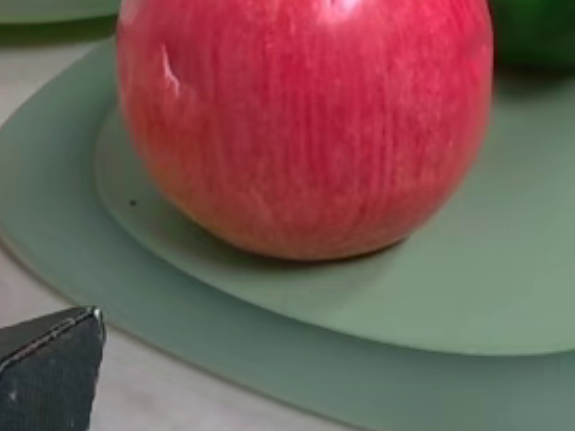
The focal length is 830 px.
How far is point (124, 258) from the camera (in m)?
0.179
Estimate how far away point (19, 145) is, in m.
0.209
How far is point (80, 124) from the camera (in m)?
0.216
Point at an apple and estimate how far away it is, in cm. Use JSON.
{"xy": [306, 44], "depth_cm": 14.0}
